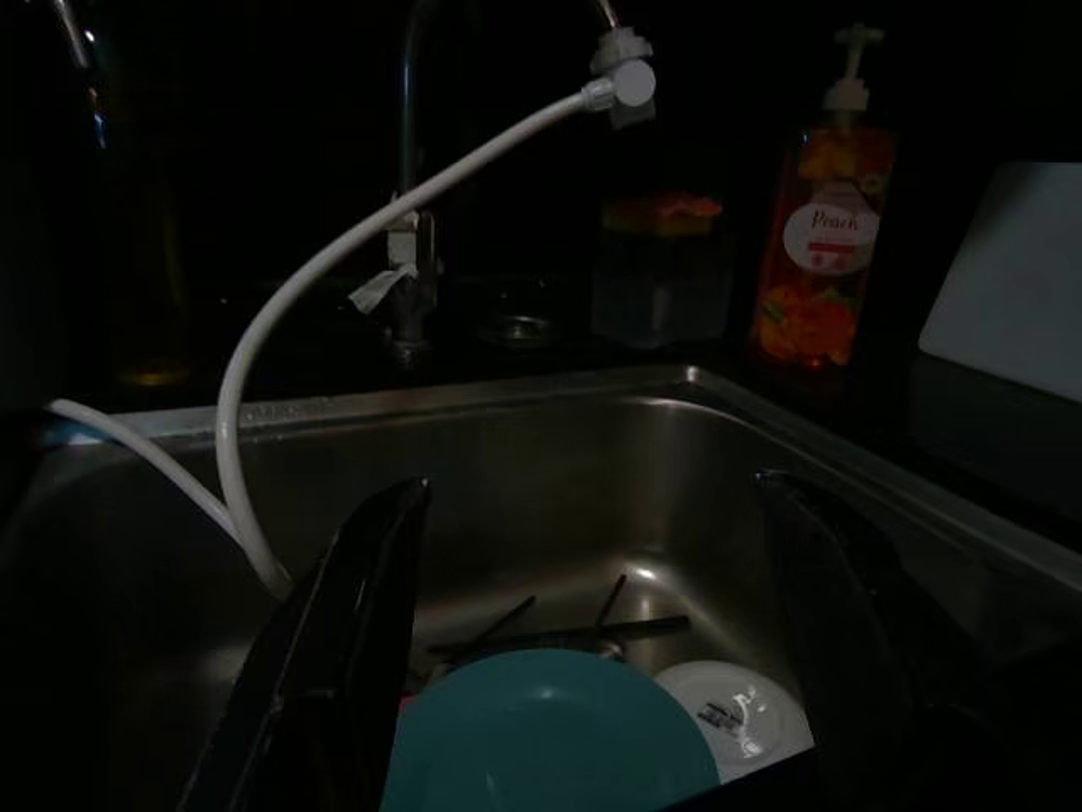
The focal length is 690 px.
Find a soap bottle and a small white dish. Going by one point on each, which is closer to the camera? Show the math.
Soap bottle: at (832, 193), depth ≈ 56.0 cm
Small white dish: at (753, 726), depth ≈ 45.8 cm
Compare the depths: 45.8 < 56.0
Closer to the camera: small white dish
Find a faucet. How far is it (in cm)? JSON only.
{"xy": [411, 237], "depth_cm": 52.6}
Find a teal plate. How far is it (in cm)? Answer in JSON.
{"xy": [528, 731], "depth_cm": 46.0}
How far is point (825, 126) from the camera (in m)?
0.56
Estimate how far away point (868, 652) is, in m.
0.07
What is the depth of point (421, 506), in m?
0.10
